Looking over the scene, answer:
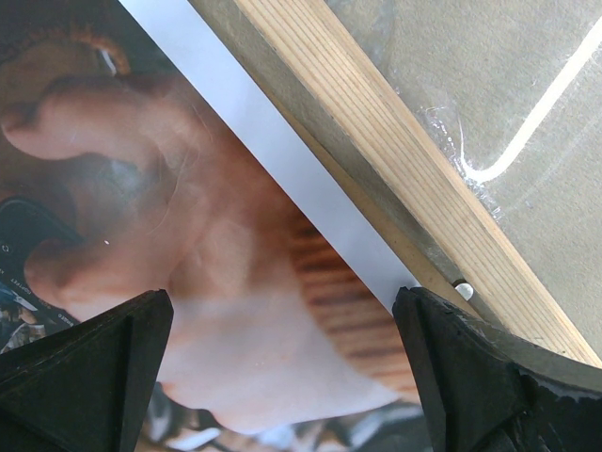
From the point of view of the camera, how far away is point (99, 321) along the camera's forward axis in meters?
0.107

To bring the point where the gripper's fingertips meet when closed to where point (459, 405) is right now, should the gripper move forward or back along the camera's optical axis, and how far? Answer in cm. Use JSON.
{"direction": "back", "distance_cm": 4.7}

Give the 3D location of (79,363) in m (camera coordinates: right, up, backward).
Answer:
(-0.049, -0.031, -0.089)

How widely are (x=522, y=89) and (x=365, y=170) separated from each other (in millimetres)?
58

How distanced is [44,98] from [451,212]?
0.457 ft

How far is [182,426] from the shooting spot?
0.598 feet

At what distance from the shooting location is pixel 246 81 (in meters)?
0.132

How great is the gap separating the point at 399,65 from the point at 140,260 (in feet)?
0.383

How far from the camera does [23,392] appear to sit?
0.237 ft

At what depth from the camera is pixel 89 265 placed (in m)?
0.158

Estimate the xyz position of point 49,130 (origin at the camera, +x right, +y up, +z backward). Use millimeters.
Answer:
(-87, 33, -141)

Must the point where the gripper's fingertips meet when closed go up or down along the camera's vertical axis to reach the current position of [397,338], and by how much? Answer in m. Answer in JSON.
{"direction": "down", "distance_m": 0.019}

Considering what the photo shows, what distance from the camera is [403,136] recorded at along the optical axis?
11.9 cm

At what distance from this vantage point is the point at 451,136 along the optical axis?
13.7 cm

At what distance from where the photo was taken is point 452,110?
0.442ft

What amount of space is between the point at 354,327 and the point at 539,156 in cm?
9.2

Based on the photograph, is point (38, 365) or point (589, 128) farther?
point (589, 128)

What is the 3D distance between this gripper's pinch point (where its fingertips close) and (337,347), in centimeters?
3.5

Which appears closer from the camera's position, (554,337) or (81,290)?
(554,337)

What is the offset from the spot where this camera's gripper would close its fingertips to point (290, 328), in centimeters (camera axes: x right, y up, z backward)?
(0.1, -1.5, -1.5)

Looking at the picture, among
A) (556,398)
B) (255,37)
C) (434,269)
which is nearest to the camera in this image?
(556,398)

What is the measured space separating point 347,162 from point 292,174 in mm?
20

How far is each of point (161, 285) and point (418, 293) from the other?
98mm

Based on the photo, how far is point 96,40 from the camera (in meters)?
0.130

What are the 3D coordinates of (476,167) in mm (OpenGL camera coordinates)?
(61, 21, -140)

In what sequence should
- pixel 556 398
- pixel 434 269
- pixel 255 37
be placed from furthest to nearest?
pixel 434 269, pixel 255 37, pixel 556 398
